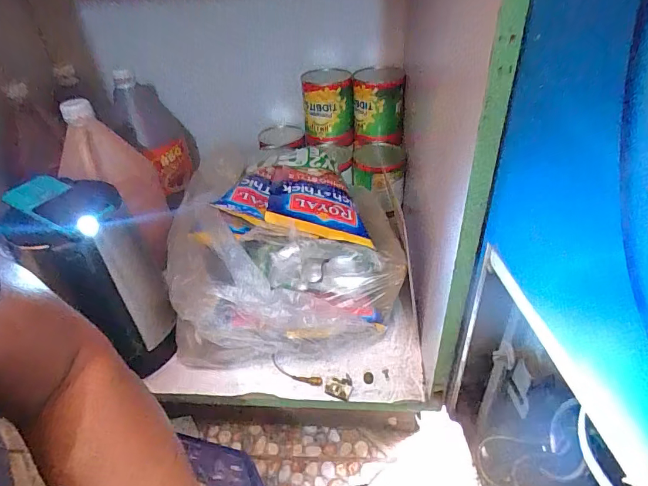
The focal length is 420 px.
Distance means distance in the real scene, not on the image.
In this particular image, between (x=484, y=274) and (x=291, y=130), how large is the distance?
26.63 inches

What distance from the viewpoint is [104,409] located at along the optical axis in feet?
1.03

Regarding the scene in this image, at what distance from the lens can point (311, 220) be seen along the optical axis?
57.0 cm

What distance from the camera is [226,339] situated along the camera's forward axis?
52.4 centimetres

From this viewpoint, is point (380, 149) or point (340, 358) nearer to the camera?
point (340, 358)

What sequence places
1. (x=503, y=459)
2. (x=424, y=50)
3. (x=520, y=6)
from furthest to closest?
(x=424, y=50)
(x=503, y=459)
(x=520, y=6)

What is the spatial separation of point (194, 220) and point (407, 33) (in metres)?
0.54

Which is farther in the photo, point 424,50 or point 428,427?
point 424,50

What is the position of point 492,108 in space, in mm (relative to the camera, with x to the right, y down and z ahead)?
(116, -93, 289)

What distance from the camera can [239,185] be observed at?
602mm

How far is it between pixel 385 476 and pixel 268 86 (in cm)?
82.1

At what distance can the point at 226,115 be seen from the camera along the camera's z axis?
1.19m

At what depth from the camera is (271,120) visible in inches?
40.89

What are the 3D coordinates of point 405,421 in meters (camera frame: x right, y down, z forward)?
(0.116, 0.253, 0.596)

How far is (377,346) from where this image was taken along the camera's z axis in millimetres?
592

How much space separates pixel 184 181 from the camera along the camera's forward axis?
0.88m

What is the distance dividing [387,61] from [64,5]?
0.64 meters

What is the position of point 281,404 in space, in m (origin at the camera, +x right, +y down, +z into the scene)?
(-0.054, 0.205, 0.534)

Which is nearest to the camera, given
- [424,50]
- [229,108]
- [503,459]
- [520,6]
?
[520,6]

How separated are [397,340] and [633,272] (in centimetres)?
41.7

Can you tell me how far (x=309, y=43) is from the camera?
0.78 m

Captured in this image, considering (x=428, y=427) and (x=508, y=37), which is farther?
(x=428, y=427)

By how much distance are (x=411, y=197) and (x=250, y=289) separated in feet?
1.39
